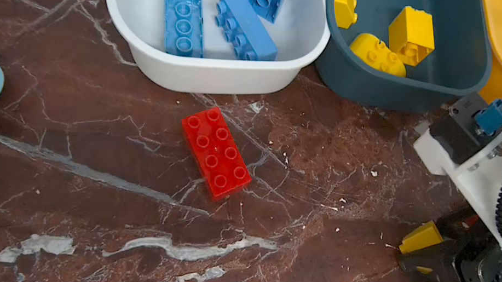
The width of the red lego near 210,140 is 1.2 inches.
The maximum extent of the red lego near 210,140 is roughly 2.6 inches.
